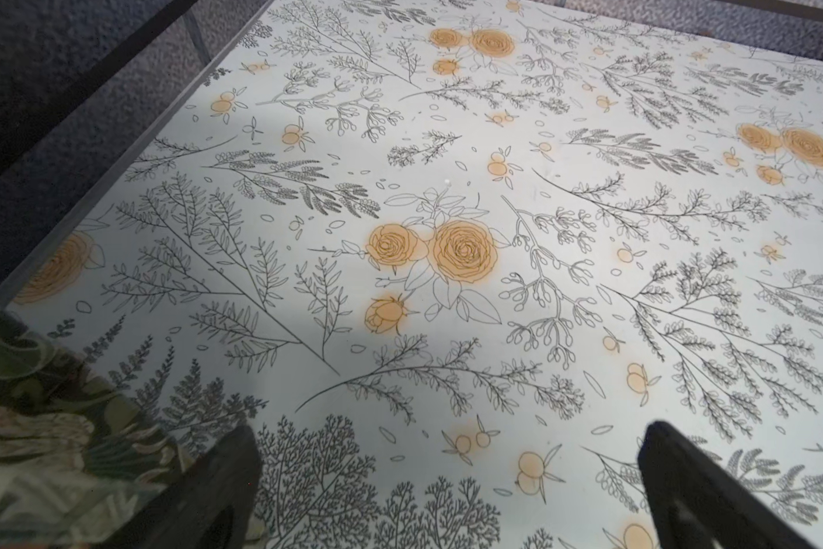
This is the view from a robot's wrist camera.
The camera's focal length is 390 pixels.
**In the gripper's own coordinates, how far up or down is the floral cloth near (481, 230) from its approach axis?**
Go 2.6 centimetres down.

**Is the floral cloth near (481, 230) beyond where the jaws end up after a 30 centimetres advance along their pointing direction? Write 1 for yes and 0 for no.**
0

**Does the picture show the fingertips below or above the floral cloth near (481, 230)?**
The fingertips appear below the floral cloth near (481, 230) in the picture.

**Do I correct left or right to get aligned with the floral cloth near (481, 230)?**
Right for the floral cloth near (481, 230).

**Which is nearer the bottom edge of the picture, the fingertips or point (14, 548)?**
Point (14, 548) is nearer the bottom of the picture than the fingertips.

